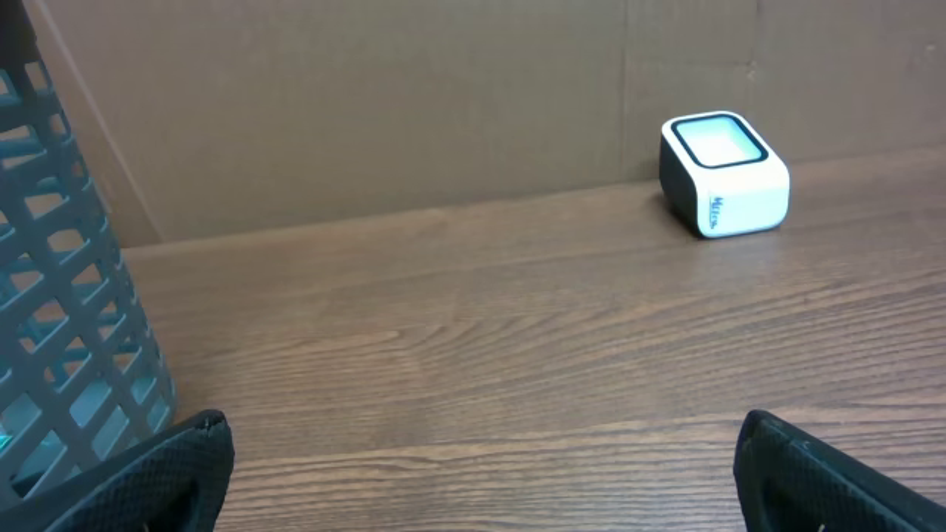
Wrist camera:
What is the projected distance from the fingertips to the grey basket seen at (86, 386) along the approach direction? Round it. 4 inches
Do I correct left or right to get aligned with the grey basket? left
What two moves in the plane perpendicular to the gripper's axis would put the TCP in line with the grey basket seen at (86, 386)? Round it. 7 inches to the left, 3 inches down
